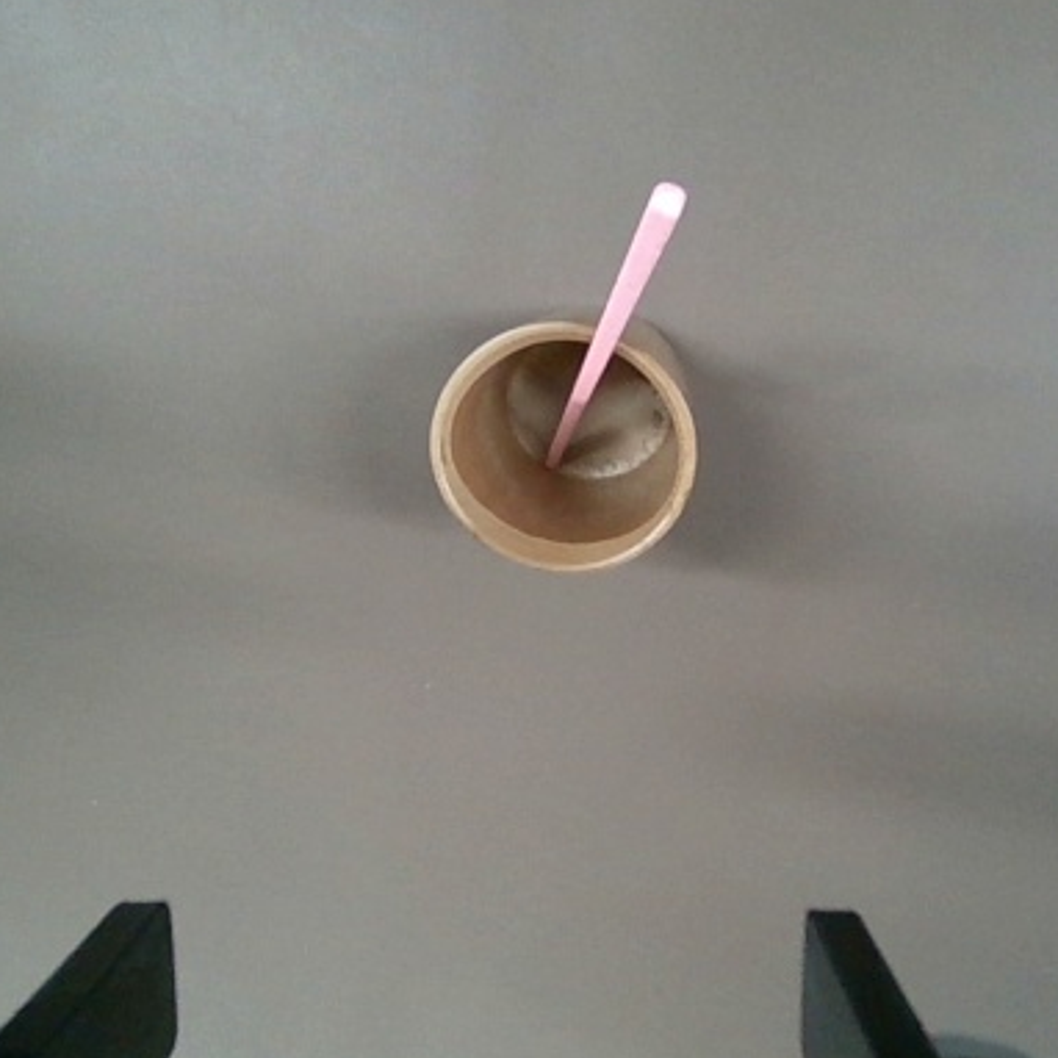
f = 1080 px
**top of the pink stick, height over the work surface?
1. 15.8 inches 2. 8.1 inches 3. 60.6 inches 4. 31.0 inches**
2. 8.1 inches

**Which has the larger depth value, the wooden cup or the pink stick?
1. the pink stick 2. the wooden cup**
2. the wooden cup

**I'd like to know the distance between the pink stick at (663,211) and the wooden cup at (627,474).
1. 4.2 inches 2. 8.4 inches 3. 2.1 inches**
2. 8.4 inches

